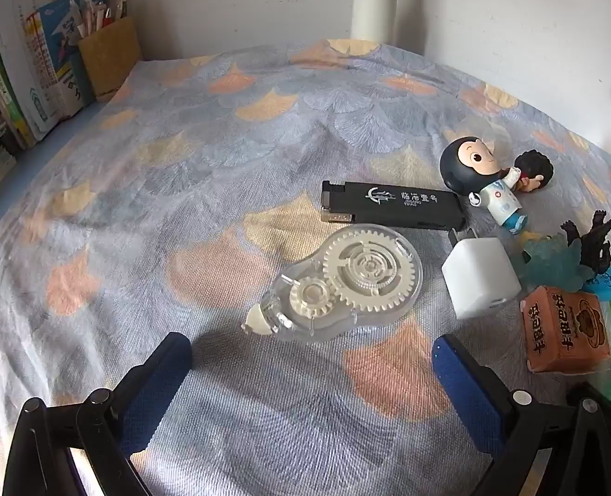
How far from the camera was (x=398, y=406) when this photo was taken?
95 millimetres

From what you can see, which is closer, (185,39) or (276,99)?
(276,99)

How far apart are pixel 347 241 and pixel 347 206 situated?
0.02 meters

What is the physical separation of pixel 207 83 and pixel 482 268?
325mm

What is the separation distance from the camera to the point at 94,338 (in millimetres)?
109

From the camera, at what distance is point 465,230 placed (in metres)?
0.15

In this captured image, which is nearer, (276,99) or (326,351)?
(326,351)

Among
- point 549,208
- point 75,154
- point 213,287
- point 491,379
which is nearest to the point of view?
point 491,379

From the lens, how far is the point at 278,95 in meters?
0.23

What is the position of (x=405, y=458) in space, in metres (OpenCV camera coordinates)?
(0.038, 0.080, 0.081)

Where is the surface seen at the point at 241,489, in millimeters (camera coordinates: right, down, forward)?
(-24, 88, 74)

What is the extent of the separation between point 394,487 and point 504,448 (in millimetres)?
55

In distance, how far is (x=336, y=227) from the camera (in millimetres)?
149

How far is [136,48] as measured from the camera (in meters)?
0.30

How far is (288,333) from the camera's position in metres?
0.11

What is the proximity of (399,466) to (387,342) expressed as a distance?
0.175ft

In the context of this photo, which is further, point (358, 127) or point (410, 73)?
point (410, 73)

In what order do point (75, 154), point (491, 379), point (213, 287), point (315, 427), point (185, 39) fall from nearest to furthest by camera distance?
point (491, 379) → point (315, 427) → point (213, 287) → point (75, 154) → point (185, 39)

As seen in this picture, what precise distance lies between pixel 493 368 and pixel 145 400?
137 mm

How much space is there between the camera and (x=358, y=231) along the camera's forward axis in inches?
5.21

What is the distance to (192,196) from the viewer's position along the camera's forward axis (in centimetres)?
16.5

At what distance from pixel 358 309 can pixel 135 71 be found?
0.44 meters

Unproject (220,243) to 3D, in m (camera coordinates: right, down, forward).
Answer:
(-0.044, -0.003, 0.143)
